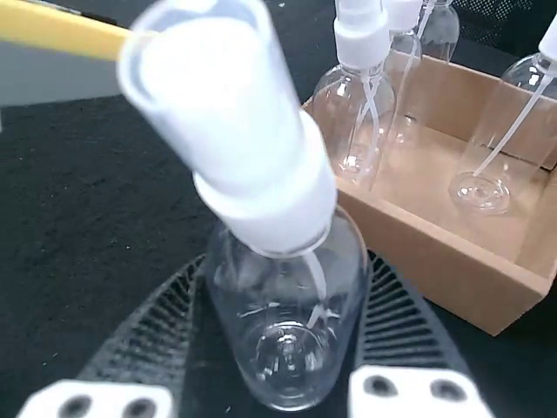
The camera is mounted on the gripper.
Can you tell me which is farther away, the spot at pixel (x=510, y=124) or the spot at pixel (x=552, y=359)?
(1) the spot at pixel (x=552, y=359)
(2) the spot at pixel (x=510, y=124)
(2) the spot at pixel (x=510, y=124)
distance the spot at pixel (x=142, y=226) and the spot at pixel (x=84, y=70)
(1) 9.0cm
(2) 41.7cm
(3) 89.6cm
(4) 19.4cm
(4) 19.4cm
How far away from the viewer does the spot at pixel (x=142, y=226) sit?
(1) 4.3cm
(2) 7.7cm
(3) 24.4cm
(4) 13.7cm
(3) 24.4cm
